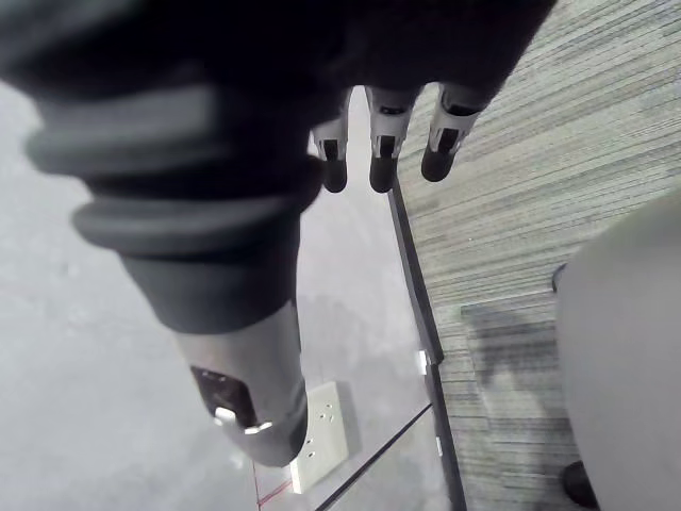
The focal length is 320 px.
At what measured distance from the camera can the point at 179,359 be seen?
26.7 cm

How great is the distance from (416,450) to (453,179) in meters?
0.532

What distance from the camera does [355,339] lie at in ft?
1.653

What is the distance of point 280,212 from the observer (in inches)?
2.21

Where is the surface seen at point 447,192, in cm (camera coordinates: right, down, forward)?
(24.4, -16.0, 68.3)

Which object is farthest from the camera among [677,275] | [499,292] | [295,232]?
[499,292]

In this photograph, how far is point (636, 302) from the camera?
0.174 metres

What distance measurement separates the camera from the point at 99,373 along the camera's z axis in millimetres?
219

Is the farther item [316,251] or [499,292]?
[499,292]

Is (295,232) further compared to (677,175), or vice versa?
(677,175)

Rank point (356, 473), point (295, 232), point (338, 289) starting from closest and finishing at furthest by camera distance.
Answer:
point (295, 232) → point (356, 473) → point (338, 289)

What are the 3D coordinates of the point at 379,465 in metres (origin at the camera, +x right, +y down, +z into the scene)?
(0.067, 0.283, 0.457)

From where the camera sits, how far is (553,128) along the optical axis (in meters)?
0.573

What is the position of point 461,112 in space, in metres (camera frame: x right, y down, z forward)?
(0.047, -0.056, 0.116)

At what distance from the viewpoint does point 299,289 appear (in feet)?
1.391

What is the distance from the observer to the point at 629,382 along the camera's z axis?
0.533 ft

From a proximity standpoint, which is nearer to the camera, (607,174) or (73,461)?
(73,461)

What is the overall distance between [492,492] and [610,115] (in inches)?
27.58

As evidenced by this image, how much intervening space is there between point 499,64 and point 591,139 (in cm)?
63.3

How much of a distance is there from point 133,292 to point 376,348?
0.394 meters

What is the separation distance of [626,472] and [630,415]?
0.027 metres

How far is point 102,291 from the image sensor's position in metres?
0.235

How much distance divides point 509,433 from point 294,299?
2.259ft
